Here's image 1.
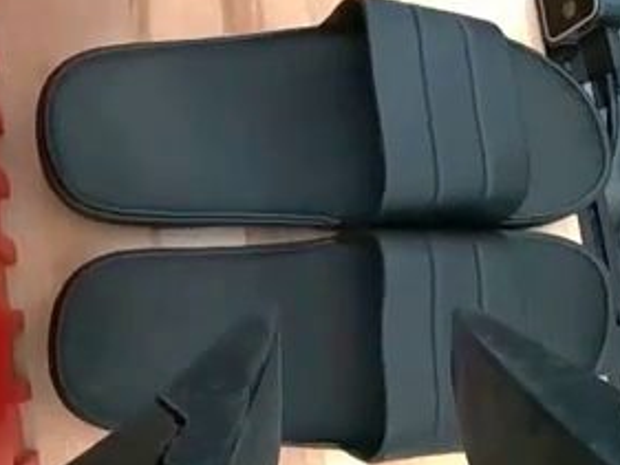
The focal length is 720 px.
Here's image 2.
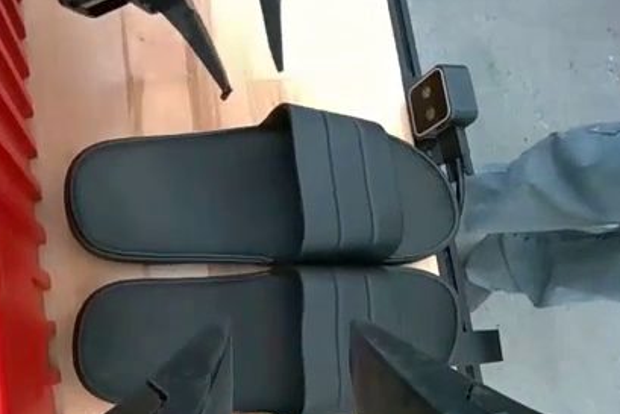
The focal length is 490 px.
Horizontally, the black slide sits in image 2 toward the left.
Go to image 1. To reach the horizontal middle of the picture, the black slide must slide right.
